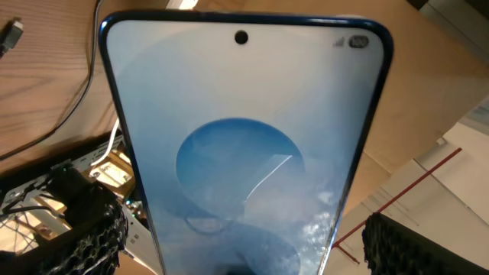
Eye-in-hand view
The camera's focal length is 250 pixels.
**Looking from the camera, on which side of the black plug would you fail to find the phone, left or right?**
left

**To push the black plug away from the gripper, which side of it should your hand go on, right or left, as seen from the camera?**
right

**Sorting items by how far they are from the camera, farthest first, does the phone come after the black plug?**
yes

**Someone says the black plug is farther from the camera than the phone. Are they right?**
yes

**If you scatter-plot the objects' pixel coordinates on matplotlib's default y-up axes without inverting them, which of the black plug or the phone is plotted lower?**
the black plug

